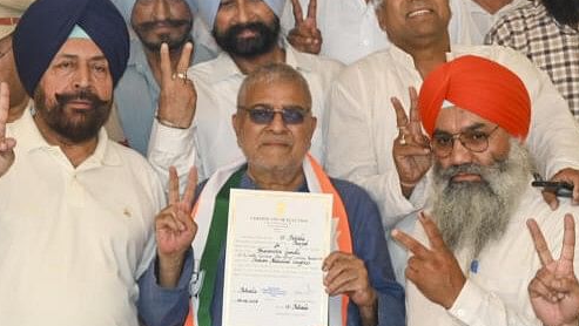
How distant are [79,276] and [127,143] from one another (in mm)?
1325

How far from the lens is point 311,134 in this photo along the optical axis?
4831 mm

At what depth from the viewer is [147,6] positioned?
18.5 ft

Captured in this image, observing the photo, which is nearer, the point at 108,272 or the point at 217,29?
the point at 108,272

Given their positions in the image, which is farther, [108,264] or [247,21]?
[247,21]

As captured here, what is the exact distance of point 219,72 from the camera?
213 inches

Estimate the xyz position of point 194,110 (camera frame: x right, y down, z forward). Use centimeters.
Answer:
(-34, -18, 492)

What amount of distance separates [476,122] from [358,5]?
1.58 m

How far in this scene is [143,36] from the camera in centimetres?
563

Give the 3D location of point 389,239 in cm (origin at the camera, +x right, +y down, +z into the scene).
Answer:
(36, 28, 501)

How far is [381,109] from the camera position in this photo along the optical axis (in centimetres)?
515

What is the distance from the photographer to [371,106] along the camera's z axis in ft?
16.9

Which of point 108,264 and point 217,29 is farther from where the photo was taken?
point 217,29

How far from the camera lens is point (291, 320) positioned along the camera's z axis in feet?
14.8

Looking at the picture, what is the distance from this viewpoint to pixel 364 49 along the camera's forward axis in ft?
19.5

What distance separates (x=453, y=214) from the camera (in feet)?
15.0

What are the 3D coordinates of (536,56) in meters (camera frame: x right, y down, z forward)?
(0.98, -0.42, 5.56)

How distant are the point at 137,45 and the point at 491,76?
1807 millimetres

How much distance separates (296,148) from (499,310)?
98 cm

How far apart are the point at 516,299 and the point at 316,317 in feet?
2.17

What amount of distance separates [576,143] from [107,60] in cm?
163
